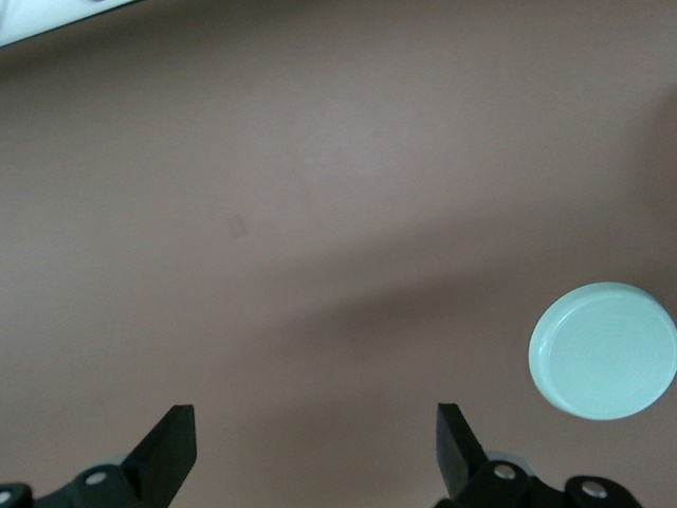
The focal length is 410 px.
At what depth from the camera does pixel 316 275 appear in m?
0.511

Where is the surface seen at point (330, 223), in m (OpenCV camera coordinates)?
(-0.014, -0.042, 0.499)

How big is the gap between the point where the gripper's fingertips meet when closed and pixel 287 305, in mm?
360

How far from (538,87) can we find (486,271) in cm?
21.9

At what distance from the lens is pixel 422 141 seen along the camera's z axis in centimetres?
47.7

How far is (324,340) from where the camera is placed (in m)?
0.525

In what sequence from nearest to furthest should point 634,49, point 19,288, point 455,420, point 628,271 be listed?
1. point 455,420
2. point 634,49
3. point 628,271
4. point 19,288

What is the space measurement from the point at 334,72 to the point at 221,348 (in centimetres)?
36.9

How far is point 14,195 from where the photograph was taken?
1.681 ft

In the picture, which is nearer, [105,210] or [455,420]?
[455,420]

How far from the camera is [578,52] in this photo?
0.453 metres

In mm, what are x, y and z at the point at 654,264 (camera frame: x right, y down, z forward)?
(377, 7, 490)

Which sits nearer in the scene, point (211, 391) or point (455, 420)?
point (455, 420)

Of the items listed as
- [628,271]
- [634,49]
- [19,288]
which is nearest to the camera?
[634,49]

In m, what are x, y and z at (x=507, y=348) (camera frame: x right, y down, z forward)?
(0.209, 0.114, 0.516)

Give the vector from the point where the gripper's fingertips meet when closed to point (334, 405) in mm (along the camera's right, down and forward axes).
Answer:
(1, 132, 375)

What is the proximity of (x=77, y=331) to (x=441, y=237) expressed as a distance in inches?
19.24

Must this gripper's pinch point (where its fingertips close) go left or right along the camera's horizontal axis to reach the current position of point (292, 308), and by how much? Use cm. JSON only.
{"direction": "left", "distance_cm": 5.2}

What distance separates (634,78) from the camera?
1.492ft

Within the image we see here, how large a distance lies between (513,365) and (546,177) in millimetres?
236

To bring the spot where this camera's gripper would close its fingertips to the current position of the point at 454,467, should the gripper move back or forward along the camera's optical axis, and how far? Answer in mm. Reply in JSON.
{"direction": "back", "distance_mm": 39}

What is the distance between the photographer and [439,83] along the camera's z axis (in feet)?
1.527

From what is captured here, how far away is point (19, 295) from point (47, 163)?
180mm

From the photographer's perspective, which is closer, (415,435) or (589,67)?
(589,67)

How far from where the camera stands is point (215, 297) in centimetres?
52.2

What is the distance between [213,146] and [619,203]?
487 millimetres

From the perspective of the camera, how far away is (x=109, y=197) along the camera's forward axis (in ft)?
1.662
